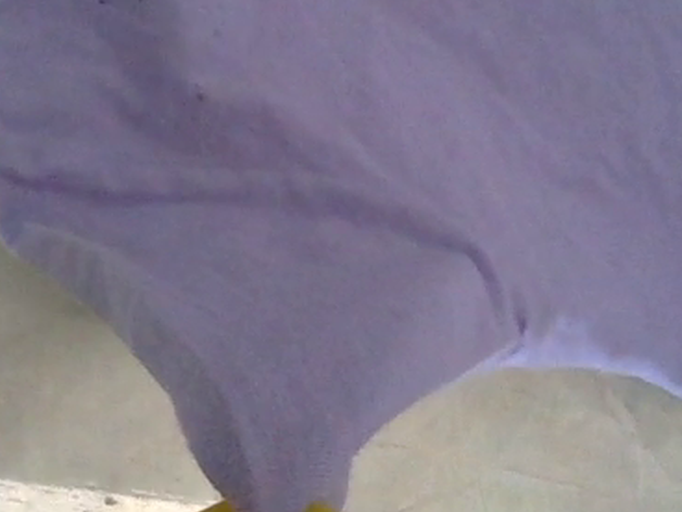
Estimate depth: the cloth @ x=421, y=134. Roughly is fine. The z-distance from the camera to the cloth @ x=421, y=134 is 12 in.
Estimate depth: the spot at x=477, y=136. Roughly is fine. The z-distance from the camera to the spot at x=477, y=136 is 12 in.
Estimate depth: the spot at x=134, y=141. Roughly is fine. The z-distance from the camera to the spot at x=134, y=141 is 9 in.
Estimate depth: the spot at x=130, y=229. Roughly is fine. The z-distance from the camera to the spot at x=130, y=229 is 9 in.
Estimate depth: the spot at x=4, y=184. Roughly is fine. The z-distance from the camera to the spot at x=4, y=184 is 8 in.
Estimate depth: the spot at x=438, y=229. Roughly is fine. The z-distance from the camera to the spot at x=438, y=229 is 12 in.
